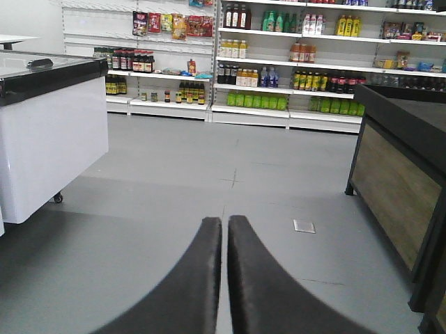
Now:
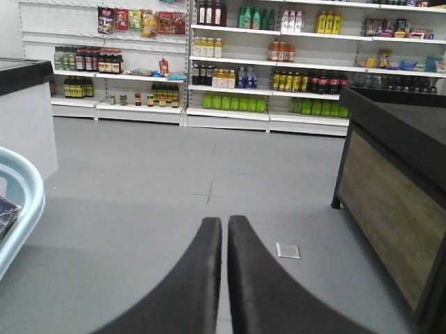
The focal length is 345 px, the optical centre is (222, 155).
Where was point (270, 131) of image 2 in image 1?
[290, 128]
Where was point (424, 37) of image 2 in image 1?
[440, 40]
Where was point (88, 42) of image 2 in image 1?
[123, 43]
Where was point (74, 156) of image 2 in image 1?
[112, 145]
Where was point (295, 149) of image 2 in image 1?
[313, 144]
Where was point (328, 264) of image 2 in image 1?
[339, 238]
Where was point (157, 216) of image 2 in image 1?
[188, 196]
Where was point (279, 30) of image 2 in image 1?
[301, 32]
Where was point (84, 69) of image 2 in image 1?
[119, 68]
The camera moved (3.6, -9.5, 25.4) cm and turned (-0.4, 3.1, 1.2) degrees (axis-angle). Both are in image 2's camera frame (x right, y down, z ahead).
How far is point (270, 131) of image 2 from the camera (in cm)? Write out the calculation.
Same point in image 1: (290, 128)
Lens distortion: small
Without the rotation = (290, 128) rotated by (0.4, -3.1, -1.2) degrees = (270, 125)
Shift in y = 125 - 131 = -6 px, too small to triangulate
Depth ≈ 369.1 cm
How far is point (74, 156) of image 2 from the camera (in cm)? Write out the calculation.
Same point in image 1: (112, 145)
Lens distortion: small
Without the rotation = (112, 145) rotated by (0.4, -3.1, -1.2) degrees = (91, 145)
Shift in x = 91 - 74 = 17 px
Pixels from centre = 91 - 222 = -131 px
Depth = (focal length · move right - pixels from centre · move ahead) / shift = (345 · 3.6 - (-131) · 25.4) / 17 = (1242 - (-3327.4)) / 17 = 4569.4 / 17 = 268.8 cm
